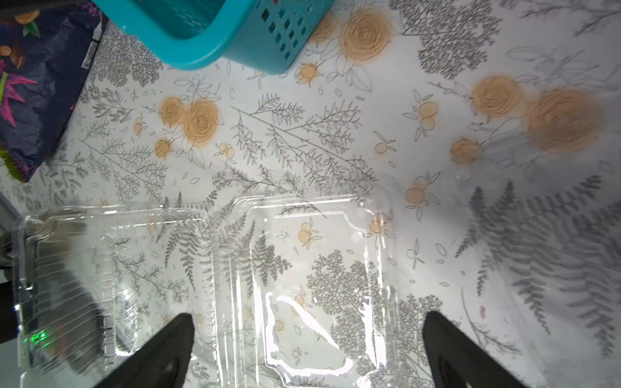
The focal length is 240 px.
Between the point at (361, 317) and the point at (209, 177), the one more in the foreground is the point at (361, 317).
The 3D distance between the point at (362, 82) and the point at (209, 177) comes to 6.5 inches.
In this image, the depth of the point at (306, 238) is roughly 8.1 inches.
